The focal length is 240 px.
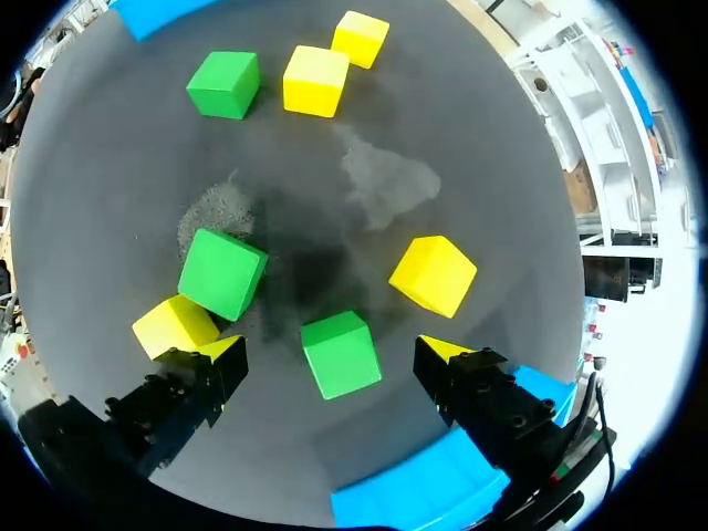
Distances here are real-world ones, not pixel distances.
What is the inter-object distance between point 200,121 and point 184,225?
0.064 metres

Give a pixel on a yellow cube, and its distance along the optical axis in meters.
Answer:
(176, 328), 0.080 meters

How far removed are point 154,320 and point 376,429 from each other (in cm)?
14.8

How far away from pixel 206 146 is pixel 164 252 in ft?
0.211

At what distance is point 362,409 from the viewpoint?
124 millimetres

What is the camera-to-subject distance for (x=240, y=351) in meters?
0.096

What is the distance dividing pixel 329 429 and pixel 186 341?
103 mm

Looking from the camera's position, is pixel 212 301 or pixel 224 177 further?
pixel 224 177

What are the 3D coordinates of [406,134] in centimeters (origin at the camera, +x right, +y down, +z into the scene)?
(4.0, -7.5, 12.2)

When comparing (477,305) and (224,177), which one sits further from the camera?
(477,305)

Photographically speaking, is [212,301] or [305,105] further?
[305,105]

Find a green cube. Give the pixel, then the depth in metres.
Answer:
[340,356], 0.089 metres

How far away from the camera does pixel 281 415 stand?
116 millimetres

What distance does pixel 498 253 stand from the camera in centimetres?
13.5

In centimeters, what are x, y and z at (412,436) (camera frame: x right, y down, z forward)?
(5.3, 13.3, 13.1)

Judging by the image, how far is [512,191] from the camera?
0.137 meters

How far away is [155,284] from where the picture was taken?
0.339 ft

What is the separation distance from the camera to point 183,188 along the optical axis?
104 millimetres

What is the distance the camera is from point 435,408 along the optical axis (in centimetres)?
13.2
